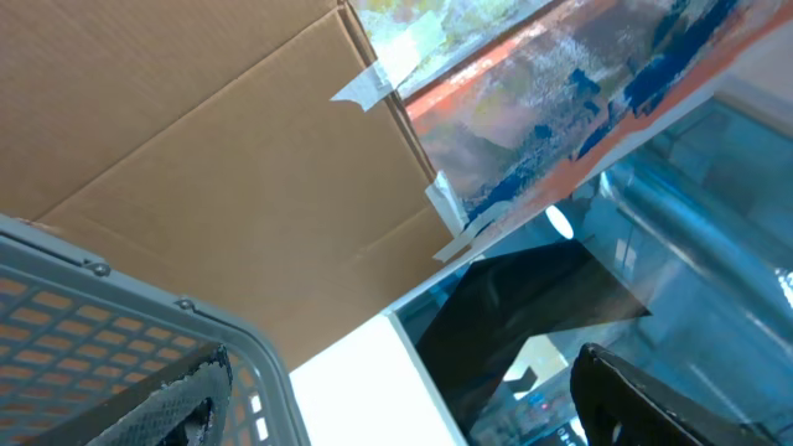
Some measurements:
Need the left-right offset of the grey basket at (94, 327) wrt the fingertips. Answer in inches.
Should be 11.6 inches left.
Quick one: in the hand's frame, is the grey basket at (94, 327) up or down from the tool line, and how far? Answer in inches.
The gripper should go 7.4 inches down.
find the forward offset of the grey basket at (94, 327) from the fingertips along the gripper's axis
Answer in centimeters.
22.9 centimeters along the approach axis.
